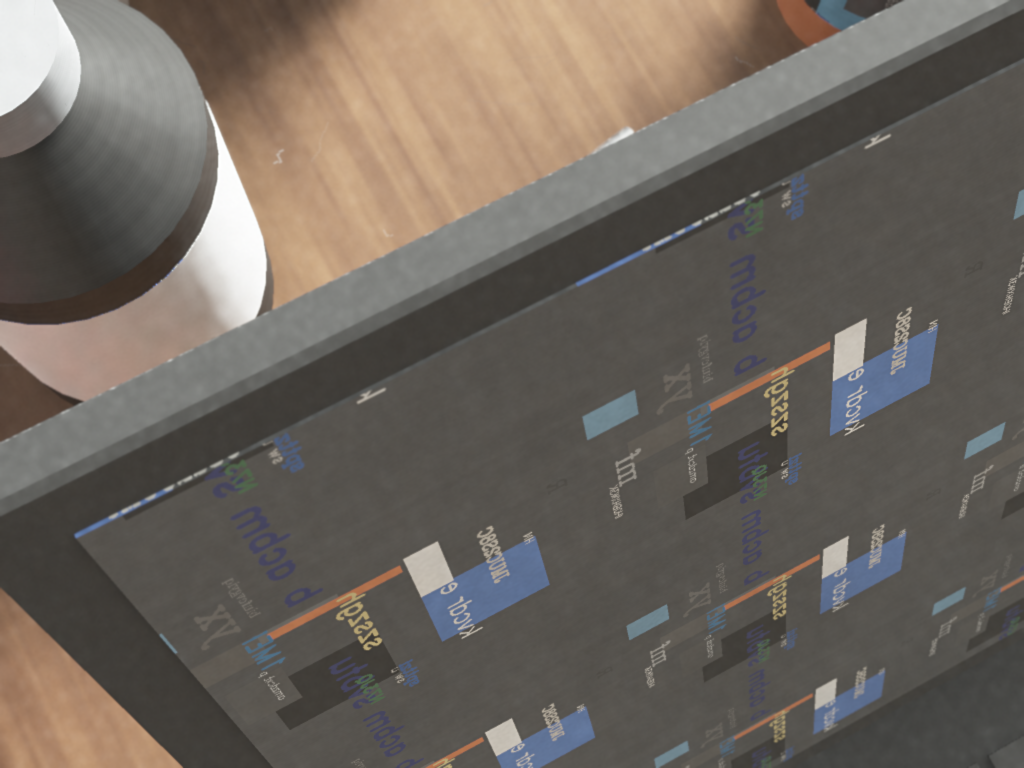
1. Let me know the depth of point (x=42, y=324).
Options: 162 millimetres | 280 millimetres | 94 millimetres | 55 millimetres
280 millimetres
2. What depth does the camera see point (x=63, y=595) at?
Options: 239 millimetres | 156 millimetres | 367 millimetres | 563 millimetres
156 millimetres
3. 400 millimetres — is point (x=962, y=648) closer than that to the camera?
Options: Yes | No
Yes
